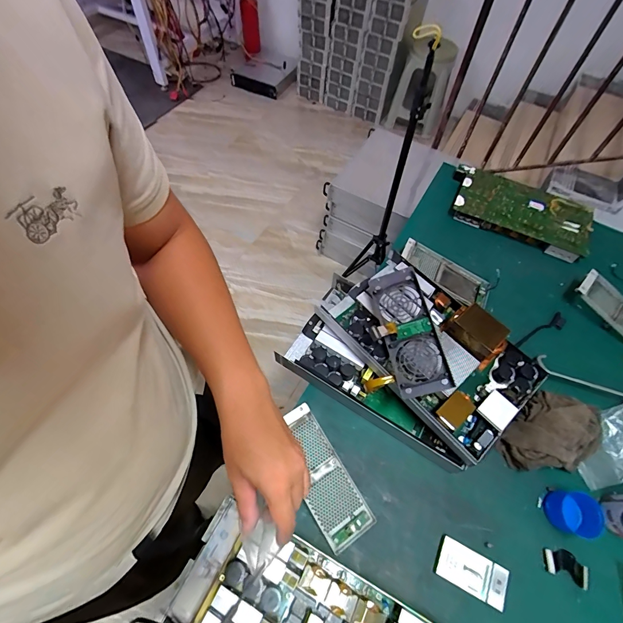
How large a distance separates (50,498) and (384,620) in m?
0.480

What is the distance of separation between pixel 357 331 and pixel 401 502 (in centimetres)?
30.3

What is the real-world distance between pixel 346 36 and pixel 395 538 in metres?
2.517

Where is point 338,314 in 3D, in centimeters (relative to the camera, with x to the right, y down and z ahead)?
(5.5, 0.7, 70.4)

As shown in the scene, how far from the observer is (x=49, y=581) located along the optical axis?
0.835 ft

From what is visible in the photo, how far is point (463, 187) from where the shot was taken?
3.111 feet

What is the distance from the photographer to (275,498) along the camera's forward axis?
311mm

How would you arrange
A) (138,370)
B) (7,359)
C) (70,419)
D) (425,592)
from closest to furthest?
(7,359)
(70,419)
(138,370)
(425,592)

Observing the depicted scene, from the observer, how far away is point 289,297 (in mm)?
1666

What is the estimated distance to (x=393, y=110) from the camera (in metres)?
2.269

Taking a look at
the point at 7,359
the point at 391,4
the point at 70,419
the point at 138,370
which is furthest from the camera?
the point at 391,4

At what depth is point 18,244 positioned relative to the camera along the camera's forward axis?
0.574 ft

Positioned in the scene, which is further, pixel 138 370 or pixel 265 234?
pixel 265 234

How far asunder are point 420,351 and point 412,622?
1.276 ft

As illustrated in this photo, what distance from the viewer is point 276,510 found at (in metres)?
0.317

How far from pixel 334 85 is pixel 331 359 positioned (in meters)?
2.312

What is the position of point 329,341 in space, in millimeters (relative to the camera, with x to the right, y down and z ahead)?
(37, 60, 695)

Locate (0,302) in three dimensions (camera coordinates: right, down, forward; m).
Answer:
(-0.159, -0.005, 0.175)

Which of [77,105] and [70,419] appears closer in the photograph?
[77,105]

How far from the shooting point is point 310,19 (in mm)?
2044

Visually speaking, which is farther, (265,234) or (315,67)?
(315,67)

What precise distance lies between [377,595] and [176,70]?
9.556 ft

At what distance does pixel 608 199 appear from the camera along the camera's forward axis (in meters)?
1.432
